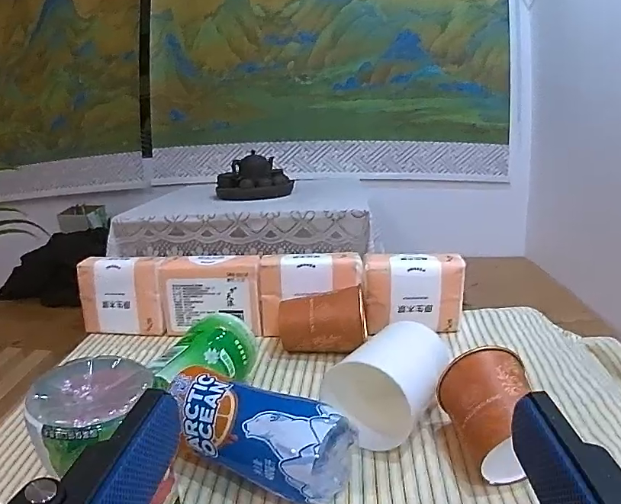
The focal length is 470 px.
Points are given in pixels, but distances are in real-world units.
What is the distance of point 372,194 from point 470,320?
4.449ft

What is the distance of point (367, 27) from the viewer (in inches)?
66.42

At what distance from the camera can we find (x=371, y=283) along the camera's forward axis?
50.1 centimetres

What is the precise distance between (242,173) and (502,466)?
50.48 inches

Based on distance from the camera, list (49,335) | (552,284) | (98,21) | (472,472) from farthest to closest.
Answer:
1. (98,21)
2. (552,284)
3. (49,335)
4. (472,472)

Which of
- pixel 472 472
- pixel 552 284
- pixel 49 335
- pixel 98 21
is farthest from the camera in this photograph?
pixel 98 21

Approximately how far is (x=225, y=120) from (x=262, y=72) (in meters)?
0.241

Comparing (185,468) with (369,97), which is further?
(369,97)

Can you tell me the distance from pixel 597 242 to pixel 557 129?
0.486m

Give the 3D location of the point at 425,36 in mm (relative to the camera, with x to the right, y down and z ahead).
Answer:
(439, -855, 1680)

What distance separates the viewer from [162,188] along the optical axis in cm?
188.6

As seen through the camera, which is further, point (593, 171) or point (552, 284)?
point (552, 284)

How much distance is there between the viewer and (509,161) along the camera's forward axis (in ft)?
5.871

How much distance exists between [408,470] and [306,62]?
5.557 feet

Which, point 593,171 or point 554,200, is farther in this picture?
point 554,200

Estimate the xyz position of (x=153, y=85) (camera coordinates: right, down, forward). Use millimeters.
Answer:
(-651, -685, 1780)

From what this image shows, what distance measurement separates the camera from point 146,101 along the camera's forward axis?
1.792m

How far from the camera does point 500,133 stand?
5.781 feet

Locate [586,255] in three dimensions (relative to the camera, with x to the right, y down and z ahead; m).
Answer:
(0.898, 0.008, 1.353)

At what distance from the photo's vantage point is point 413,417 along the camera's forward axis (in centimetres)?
30.4

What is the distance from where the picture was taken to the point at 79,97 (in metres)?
1.791

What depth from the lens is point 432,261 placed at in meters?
0.505

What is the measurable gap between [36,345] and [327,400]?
1.160 m
